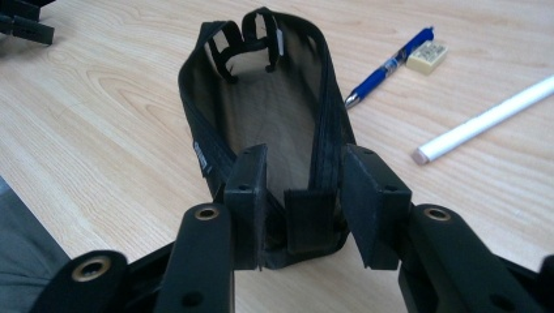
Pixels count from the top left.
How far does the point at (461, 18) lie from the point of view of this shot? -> 30.7 cm.
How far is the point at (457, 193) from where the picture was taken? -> 18.7 cm.
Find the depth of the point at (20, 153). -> 25.8 cm.
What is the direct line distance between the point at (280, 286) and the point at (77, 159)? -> 20.6 cm.
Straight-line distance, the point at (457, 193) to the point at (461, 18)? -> 22.9 cm.
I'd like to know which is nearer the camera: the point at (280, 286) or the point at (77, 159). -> The point at (280, 286).
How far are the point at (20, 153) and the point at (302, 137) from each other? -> 25.8 cm.
